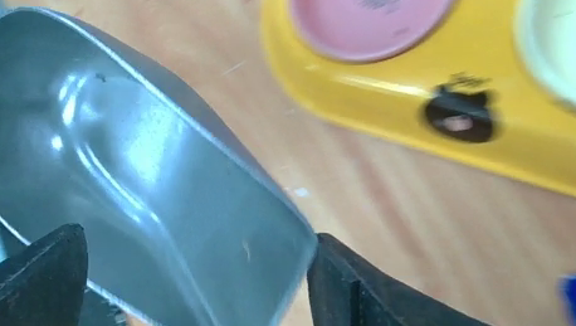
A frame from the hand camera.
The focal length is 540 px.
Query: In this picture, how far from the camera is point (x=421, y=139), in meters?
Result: 0.422m.
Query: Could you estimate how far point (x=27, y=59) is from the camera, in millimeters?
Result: 185mm.
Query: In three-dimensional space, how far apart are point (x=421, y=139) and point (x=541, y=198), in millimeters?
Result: 89mm.
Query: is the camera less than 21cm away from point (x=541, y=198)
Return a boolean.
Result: False
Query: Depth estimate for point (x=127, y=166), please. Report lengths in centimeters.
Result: 19.7cm.
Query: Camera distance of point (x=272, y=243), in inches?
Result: 6.2in.
